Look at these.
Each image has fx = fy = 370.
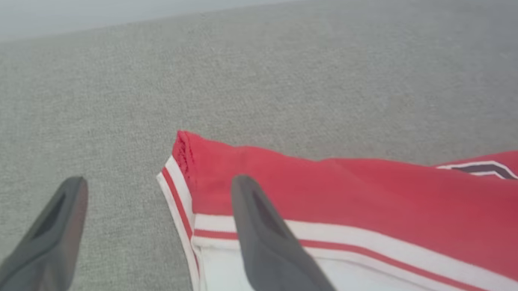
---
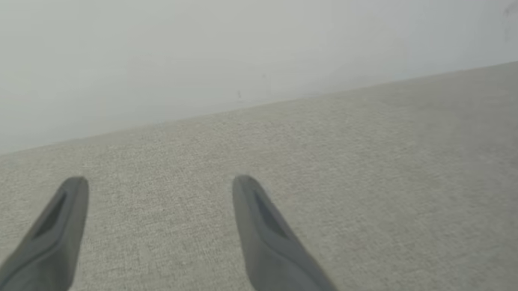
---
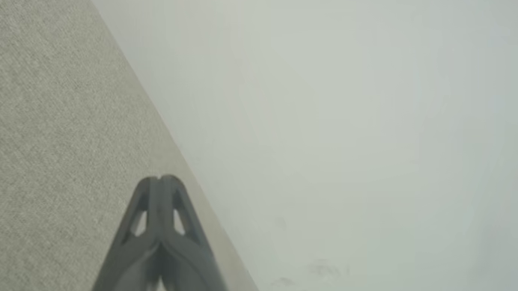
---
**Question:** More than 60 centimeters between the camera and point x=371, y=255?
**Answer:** yes

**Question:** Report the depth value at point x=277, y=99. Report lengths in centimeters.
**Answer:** Seen from the camera, point x=277, y=99 lies at a depth of 66.2 centimeters.

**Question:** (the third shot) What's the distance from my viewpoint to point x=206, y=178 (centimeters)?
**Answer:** From the lens, point x=206, y=178 is about 74.2 centimeters away.

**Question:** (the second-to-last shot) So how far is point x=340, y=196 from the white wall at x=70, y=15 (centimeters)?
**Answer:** The white wall at x=70, y=15 lies at a distance from point x=340, y=196 of about 37.5 centimeters.

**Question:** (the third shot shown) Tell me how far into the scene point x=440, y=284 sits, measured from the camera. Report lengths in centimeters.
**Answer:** The camera depth at point x=440, y=284 is 96.0 centimeters.

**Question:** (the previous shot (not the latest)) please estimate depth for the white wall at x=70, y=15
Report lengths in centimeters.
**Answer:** Relative to the camera, the white wall at x=70, y=15 sits at a depth of 41.2 centimeters.

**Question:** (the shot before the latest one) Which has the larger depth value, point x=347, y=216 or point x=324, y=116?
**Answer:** Comparing point x=324, y=116 and point x=347, y=216, the more distant object is point x=324, y=116.

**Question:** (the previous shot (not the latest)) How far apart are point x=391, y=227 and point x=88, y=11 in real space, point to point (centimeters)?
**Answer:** Point x=88, y=11 lies at a distance from point x=391, y=227 of about 40.1 centimeters.

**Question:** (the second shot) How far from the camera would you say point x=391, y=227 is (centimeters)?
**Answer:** Point x=391, y=227 appears at a camera distance of 22.2 centimeters.

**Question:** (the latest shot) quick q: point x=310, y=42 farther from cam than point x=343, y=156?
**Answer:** no

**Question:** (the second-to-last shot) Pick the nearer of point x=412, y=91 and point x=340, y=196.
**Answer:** Out of point x=412, y=91 and point x=340, y=196, closest to the camera is point x=340, y=196.

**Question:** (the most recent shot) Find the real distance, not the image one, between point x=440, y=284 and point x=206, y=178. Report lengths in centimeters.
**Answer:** The distance from point x=440, y=284 to point x=206, y=178 is 63.2 centimeters.

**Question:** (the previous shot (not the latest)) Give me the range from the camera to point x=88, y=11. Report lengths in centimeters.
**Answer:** The distance between the lens and point x=88, y=11 is 41.8 centimeters.

